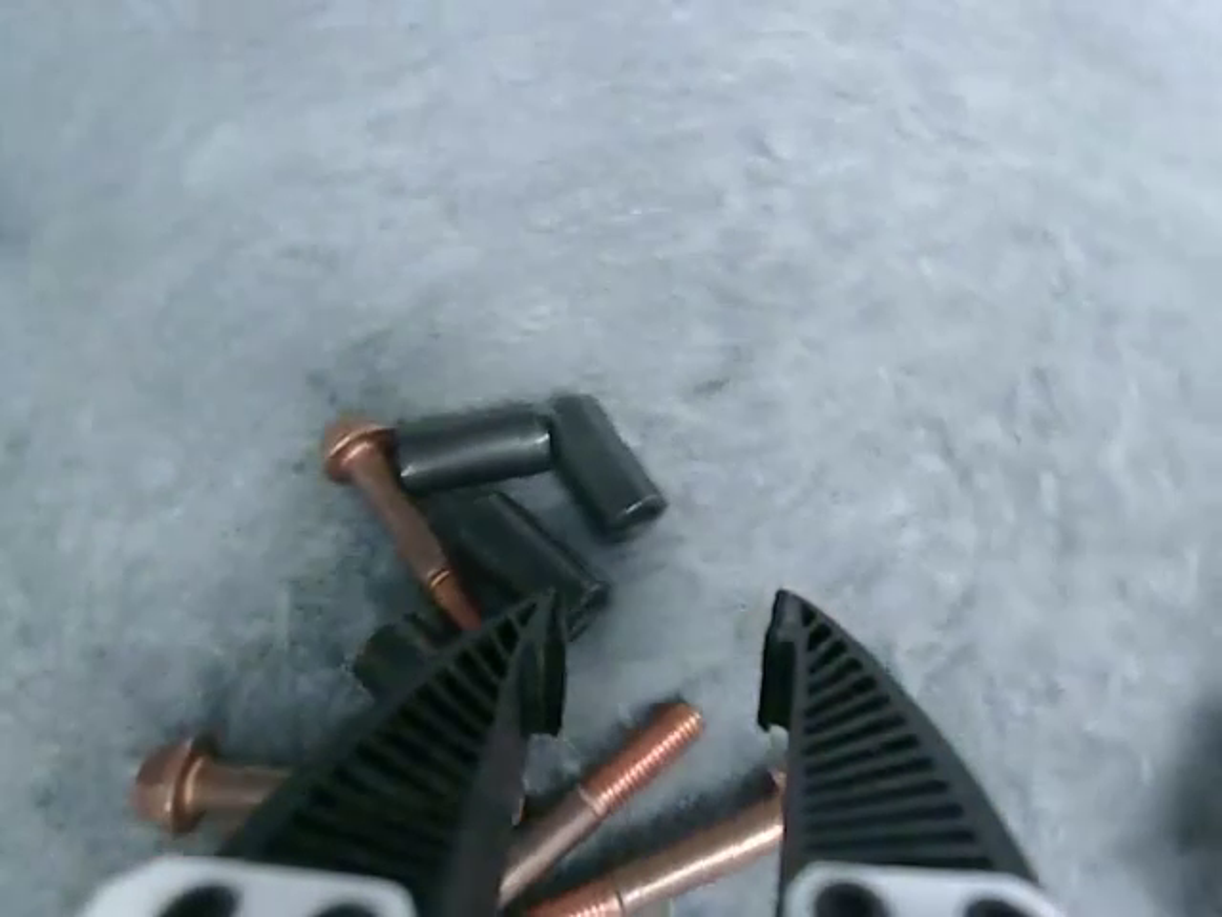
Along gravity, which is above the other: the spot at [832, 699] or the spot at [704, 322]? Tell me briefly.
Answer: The spot at [832, 699] is higher.
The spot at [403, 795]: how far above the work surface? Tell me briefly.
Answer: Its height is 9.3 cm.
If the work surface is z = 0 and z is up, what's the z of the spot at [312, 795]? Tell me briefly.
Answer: It's 9.7 cm up.
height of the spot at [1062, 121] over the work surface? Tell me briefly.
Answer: Its height is 0.0 cm.
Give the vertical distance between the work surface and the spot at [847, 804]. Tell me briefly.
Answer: Its height is 9.3 cm.
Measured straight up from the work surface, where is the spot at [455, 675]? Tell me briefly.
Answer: Its height is 8.1 cm.
